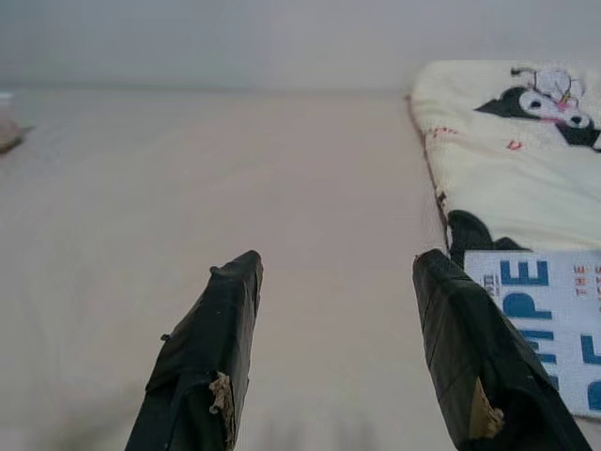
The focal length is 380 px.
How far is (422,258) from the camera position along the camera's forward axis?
0.100 meters

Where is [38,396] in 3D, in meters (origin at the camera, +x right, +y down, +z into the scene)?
(-0.269, 0.179, 0.388)

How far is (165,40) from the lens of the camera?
34.32 inches

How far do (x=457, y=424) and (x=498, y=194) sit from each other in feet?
1.594

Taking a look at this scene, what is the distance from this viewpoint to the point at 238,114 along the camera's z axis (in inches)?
32.59

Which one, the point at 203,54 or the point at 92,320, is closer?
the point at 92,320

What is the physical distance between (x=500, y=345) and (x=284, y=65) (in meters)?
0.884

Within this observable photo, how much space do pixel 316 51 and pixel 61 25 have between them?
604mm

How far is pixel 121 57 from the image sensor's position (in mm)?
917

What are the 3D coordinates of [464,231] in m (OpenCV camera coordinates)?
(0.199, 0.013, 0.465)

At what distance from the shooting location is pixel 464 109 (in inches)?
26.47

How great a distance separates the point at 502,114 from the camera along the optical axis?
65.2 centimetres

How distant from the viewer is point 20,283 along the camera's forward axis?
50.3 centimetres

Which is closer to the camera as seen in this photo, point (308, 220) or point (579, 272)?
point (579, 272)

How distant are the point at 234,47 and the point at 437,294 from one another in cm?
89.1

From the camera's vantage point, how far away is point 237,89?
0.916 metres

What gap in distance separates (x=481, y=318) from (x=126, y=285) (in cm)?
49.5

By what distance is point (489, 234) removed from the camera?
1.487 ft

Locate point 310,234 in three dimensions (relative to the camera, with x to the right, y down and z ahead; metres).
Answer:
(0.013, 0.019, 0.535)

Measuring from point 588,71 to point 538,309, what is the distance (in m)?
0.605

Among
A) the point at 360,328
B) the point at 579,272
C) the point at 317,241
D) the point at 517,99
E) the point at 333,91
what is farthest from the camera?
the point at 333,91

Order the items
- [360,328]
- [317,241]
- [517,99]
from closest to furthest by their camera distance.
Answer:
1. [360,328]
2. [317,241]
3. [517,99]

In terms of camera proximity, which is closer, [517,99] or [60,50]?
[517,99]
